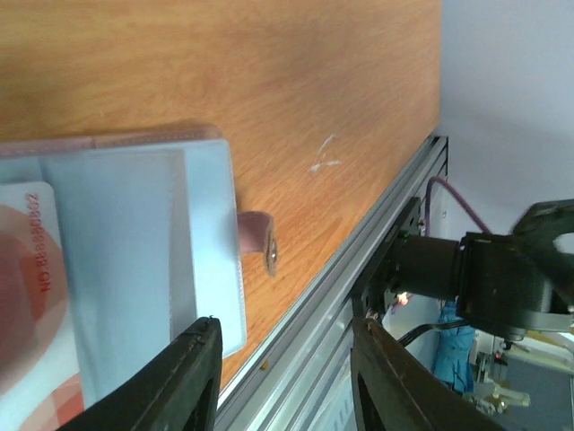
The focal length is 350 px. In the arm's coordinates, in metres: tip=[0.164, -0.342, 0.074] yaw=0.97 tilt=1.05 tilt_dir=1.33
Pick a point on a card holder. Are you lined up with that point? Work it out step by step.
Card holder: at (146, 199)
Spot straight below the gripper: (138, 289)
Offset right in the image ≈ -0.014 m (as if seen from straight overhead; perspective puts the point's pixel right of the landing spot)
Offset up in the image ≈ 0.036 m
Image right, in the arm's axes = (cos(yaw), sin(yaw)) = (cos(0.97), sin(0.97)) = (0.565, 0.825)
Image up, in the arm's axes = (-sin(yaw), cos(yaw)) = (-0.825, 0.565)
Move = offset right × image right + offset up × image up = -0.014 × (0.565, 0.825) + 0.036 × (-0.825, 0.565) = (-0.038, 0.009) m
Goal = tip + move = (0.164, -0.342) + (-0.038, 0.009) = (0.126, -0.333) m
Length of the move = √((-0.038)² + 0.009²) = 0.039 m
Lined up (within 0.02 m)? 0.039 ≥ 0.02, so no
